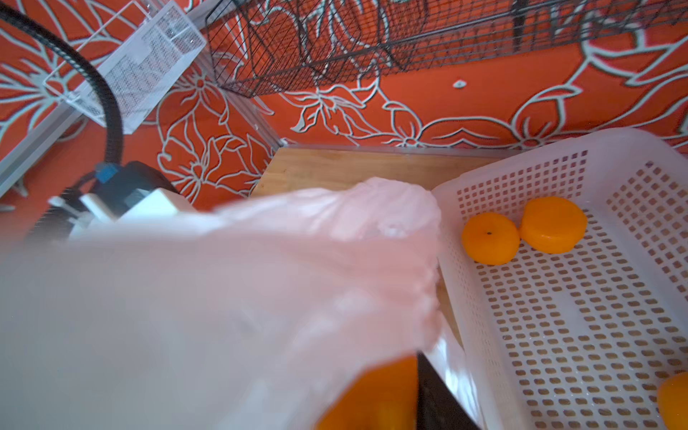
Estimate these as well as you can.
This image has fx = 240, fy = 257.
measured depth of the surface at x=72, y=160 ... 51.4cm.
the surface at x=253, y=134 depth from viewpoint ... 83.9cm.
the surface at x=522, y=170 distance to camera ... 34.6cm.
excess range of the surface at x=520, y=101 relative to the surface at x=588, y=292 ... 8.9cm.
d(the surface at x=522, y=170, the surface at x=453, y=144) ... 21.0cm.
